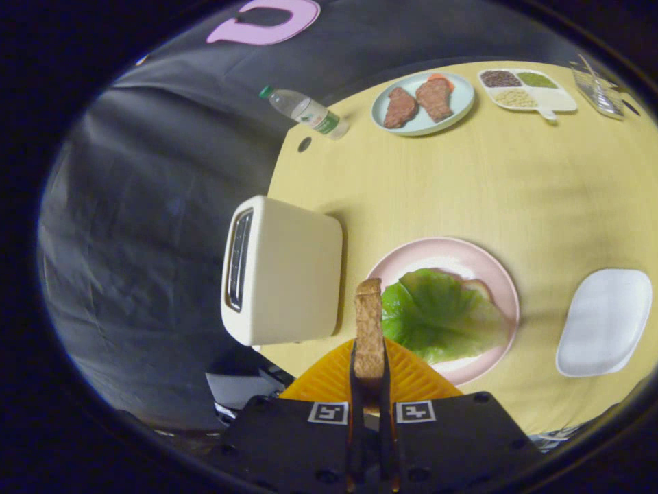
how far apart the cream toaster @ (284,270) and the yellow desk @ (476,185)
Report lengths in millimetres. No need to be exact.
288
Farther one, the cream toaster @ (284,270) or the pink plate @ (497,274)?
cream toaster
How far into the scene is the point at (410,211), counting from the camera? Report lengths in millimetres. No need to be exact.
310
farther from camera: the point at (384,291) than the point at (222,210)? Return a boolean.
false
Please estimate how far the leafy greens @ (439,315) lies from the point at (506,274). Report lengths in millimetres. No need to be exact.
95
